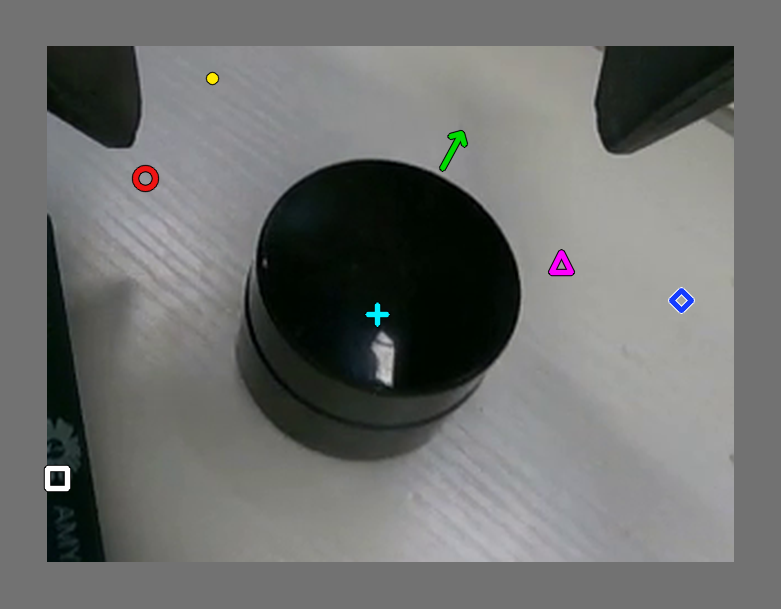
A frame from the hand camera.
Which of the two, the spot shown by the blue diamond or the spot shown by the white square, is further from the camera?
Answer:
The spot shown by the blue diamond is deeper.
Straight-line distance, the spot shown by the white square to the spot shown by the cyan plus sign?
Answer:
5.5 centimeters or so.
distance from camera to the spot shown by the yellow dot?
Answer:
Estimated at 19.1 centimeters.
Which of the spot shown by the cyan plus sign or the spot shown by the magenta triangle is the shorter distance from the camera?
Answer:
The spot shown by the cyan plus sign is the nearer one.
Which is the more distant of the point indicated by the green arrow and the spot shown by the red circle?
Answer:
Probably the point indicated by the green arrow.
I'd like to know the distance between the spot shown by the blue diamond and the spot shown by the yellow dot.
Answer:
Best guess: 11.4 centimeters.
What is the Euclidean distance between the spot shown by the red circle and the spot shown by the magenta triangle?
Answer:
They're about 9.0 centimeters apart.
